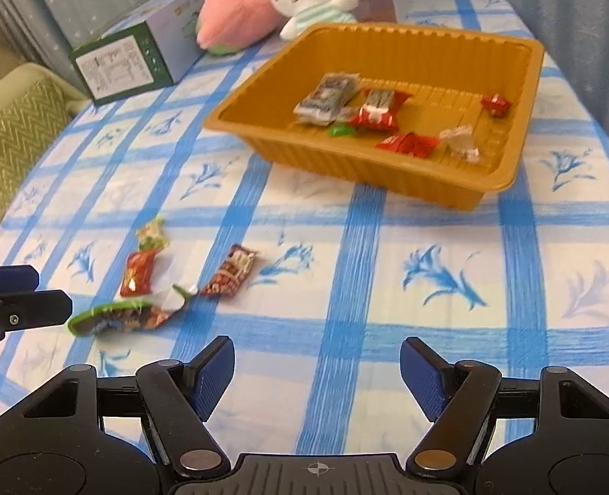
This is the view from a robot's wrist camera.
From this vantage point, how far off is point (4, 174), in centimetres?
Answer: 103.8 cm
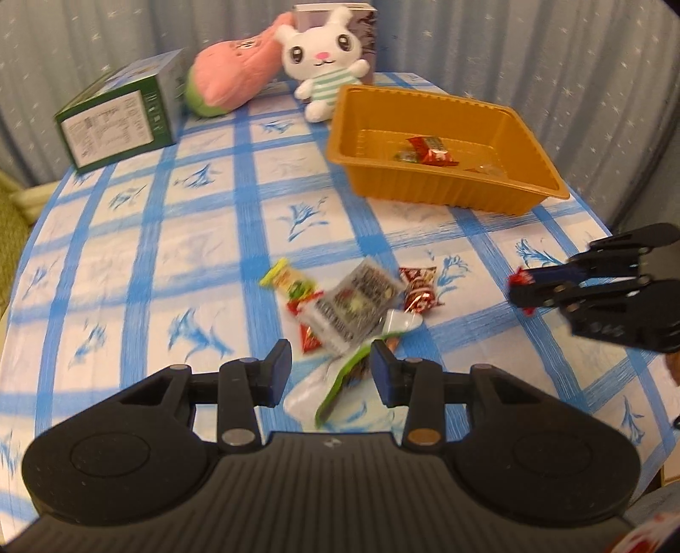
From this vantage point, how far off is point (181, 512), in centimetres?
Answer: 3.7 cm
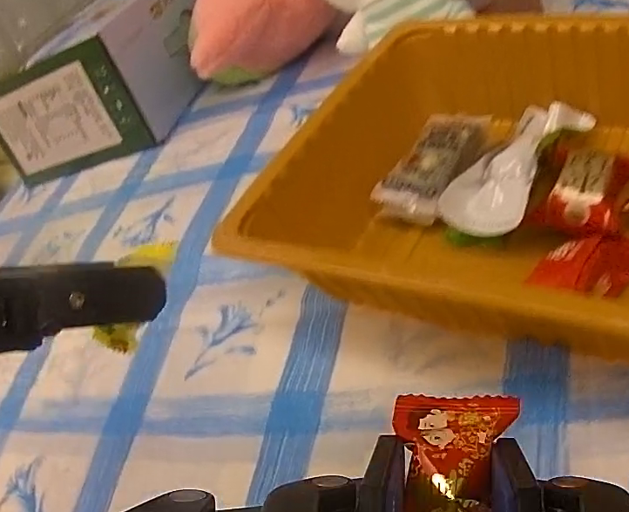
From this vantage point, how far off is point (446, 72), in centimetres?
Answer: 40.6 cm
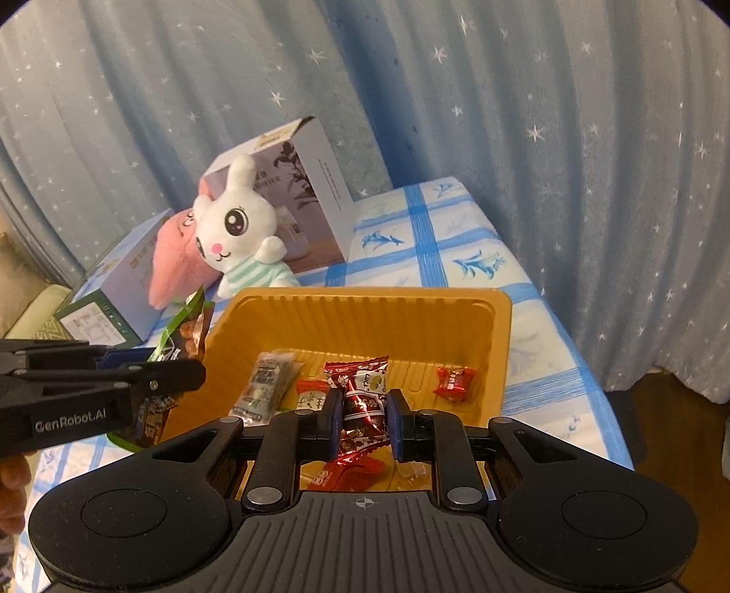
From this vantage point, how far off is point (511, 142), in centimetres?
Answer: 45.9 cm
